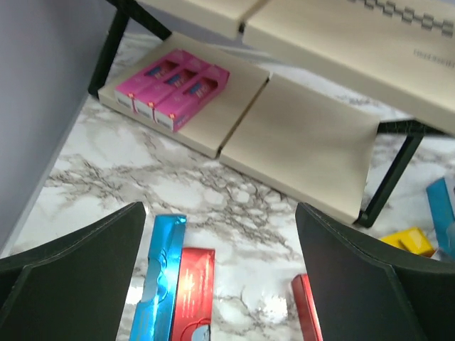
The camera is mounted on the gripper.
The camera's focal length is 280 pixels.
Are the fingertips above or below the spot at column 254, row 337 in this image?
Above.
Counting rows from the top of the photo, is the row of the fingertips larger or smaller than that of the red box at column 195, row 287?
Smaller.
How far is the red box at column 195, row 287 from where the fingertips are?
19.8 cm.
